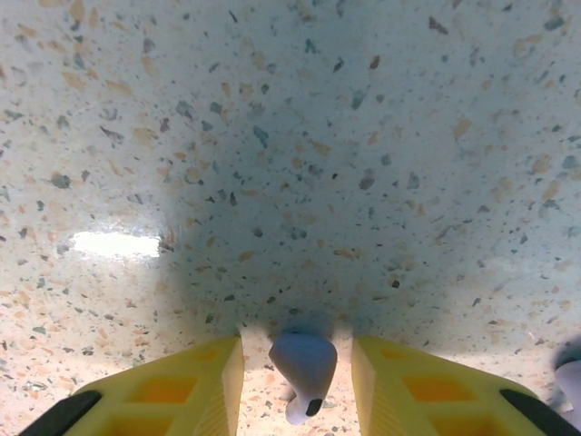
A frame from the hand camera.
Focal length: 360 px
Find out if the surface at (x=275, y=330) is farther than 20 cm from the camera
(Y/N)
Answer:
N
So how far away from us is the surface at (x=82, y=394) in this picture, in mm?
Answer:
63 mm
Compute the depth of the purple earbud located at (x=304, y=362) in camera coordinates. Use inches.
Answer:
3.2 in
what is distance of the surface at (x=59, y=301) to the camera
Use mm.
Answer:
84 mm
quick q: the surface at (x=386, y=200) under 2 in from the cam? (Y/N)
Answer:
N
